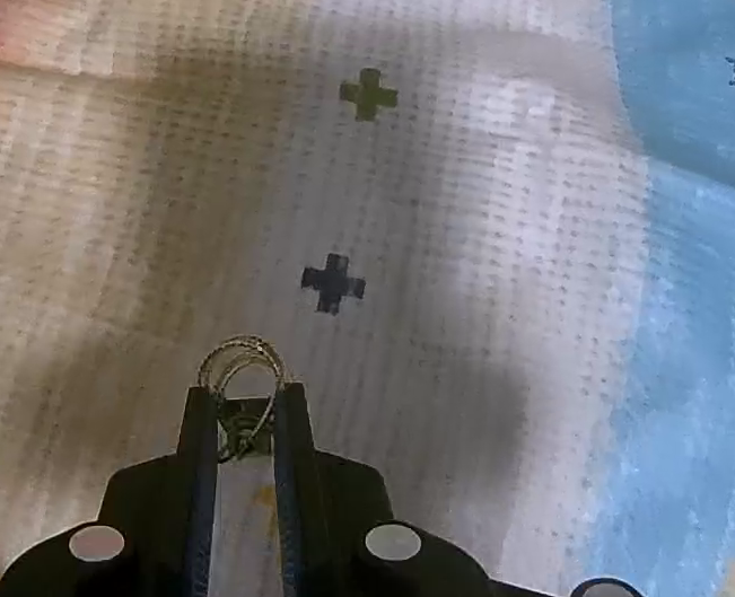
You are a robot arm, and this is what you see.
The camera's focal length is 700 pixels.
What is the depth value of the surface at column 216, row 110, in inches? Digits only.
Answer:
7
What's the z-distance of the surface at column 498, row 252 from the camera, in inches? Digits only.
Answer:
7
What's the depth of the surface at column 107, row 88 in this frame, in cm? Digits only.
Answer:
18
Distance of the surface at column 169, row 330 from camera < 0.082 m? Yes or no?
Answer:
no
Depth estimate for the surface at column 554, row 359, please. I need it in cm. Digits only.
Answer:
18
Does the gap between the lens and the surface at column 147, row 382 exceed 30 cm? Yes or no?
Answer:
no
